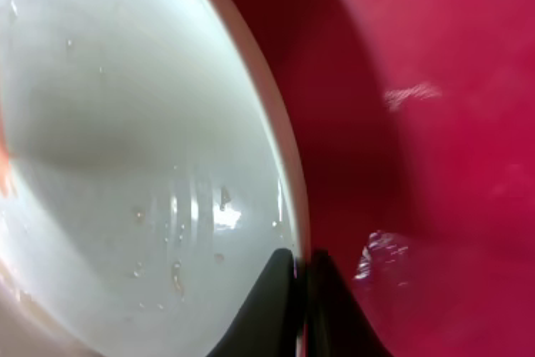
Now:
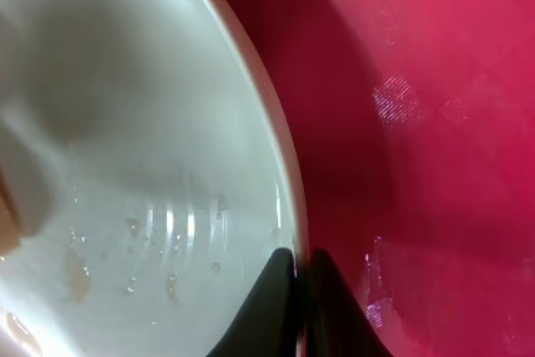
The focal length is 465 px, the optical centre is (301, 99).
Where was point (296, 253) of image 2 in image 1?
on the gripper
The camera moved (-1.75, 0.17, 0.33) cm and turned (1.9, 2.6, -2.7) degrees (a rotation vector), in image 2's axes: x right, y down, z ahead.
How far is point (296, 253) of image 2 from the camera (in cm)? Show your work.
In image 1: it moves with the camera, so can't triangulate
Depth by eye ≈ 9.6 cm
